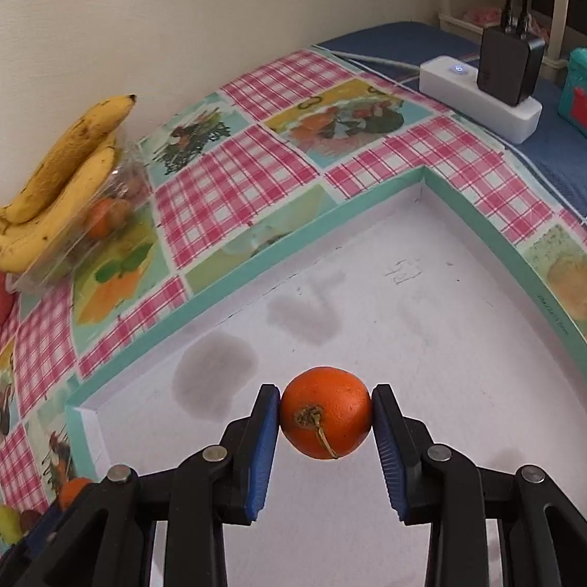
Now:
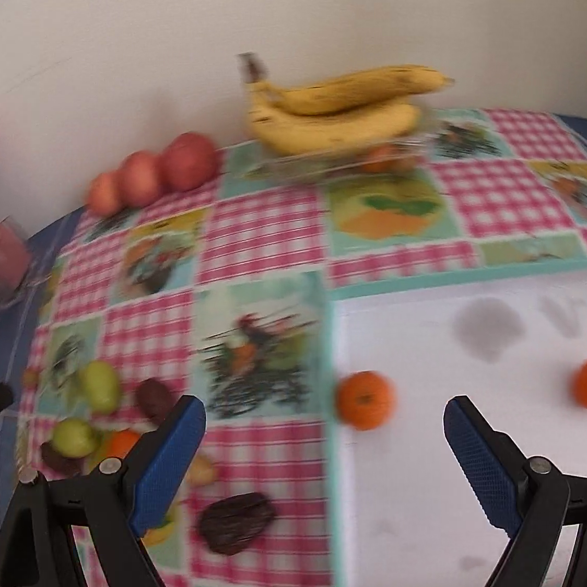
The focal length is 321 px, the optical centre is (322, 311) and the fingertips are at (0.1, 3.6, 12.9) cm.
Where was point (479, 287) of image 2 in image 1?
[194, 328]
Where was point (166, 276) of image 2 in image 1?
[8, 415]
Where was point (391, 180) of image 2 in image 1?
[118, 236]
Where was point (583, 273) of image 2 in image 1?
[334, 235]
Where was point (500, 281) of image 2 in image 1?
[215, 308]
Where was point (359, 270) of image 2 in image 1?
[97, 360]
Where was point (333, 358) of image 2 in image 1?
[94, 461]
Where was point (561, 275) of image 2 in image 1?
[299, 255]
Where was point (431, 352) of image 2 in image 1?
[163, 425]
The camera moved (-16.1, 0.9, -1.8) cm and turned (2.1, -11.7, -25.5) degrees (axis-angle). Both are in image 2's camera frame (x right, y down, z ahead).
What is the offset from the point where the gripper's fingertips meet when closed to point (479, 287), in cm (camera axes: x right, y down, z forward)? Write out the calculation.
In image 1: (194, 328)
Lens distortion: too large to triangulate
Depth by eye ≈ 21.5 cm
Right of the camera ≈ 11.5 cm
Down from the camera ≈ -1.8 cm
From the fingertips = (right, down, depth) - fingertips = (11.5, -1.8, 21.5) - (0.1, 3.6, 12.9) = (11.4, -5.4, 8.6) cm
Between the fingers? no
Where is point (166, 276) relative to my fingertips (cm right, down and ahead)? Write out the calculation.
In image 1: (8, 415)
Lens distortion: too large to triangulate
Depth by eye ≈ 29.3 cm
Right of the camera ≈ -15.6 cm
Down from the camera ≈ -3.6 cm
From the fingertips = (right, down, depth) - fingertips = (-15.6, -3.6, 29.3) - (0.1, 3.6, 12.9) = (-15.7, -7.2, 16.4) cm
Between the fingers? no
